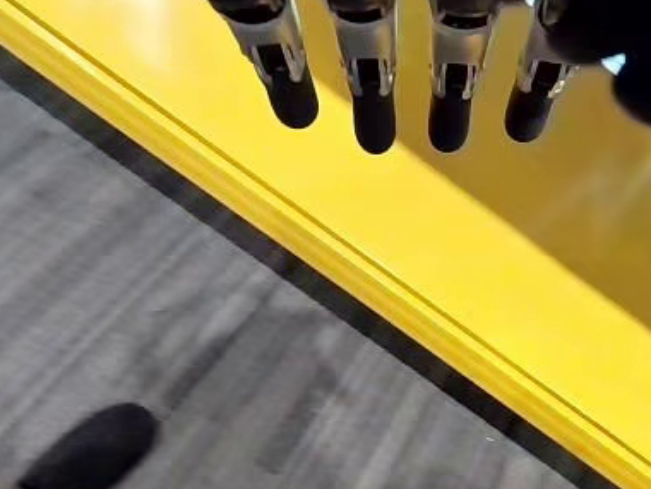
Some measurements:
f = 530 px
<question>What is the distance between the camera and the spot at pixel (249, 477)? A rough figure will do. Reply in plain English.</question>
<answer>The depth is 56 centimetres.</answer>
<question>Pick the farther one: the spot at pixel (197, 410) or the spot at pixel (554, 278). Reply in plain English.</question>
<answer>That's the spot at pixel (197, 410).</answer>
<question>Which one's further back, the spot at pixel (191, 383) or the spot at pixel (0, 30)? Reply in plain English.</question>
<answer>My answer is the spot at pixel (191, 383).</answer>
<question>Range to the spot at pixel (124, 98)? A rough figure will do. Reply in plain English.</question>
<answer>Somewhere near 47 centimetres.</answer>
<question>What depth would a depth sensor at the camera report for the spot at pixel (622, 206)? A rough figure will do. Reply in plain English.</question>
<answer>The depth is 54 centimetres.</answer>
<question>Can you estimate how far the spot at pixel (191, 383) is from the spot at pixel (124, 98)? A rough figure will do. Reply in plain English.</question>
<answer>They're about 29 centimetres apart.</answer>
